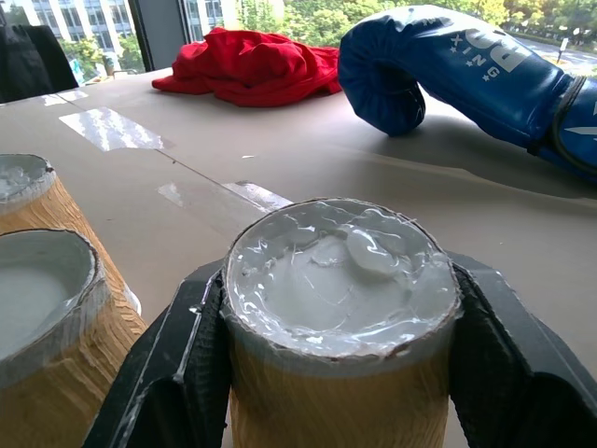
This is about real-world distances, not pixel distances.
> What is the direct line distance between the spot at (330, 243) and the spot at (95, 266)? Round it. Tell me briefly.
It comes to 6 cm.
> From the spot at (351, 277), how far is the spot at (528, 329)? Round it. Tell me briefly.
It comes to 3 cm.
> From this vantage point, how far off is the spot at (95, 266)? Round it. Tell me briefly.
Approximately 9 cm.
